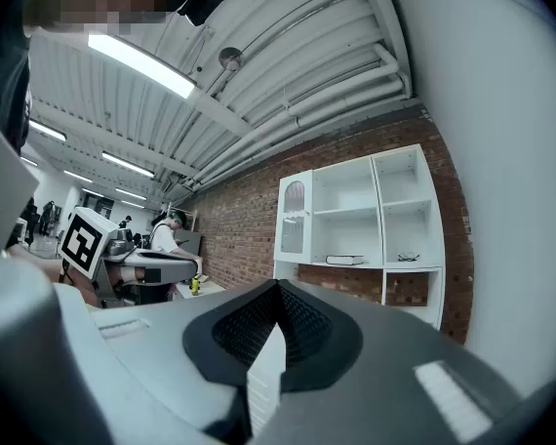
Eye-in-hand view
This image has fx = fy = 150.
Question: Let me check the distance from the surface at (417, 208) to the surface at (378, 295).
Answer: 1.9 ft

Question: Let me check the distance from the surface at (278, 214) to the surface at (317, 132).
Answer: 3.4 ft

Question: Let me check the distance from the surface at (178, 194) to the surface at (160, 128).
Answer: 8.4 ft

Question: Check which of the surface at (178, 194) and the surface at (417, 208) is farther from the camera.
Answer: the surface at (178, 194)

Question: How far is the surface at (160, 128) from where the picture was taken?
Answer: 6.0 ft

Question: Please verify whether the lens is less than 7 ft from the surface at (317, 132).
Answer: yes

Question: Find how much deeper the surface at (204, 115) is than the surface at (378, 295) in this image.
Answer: 2.6 ft

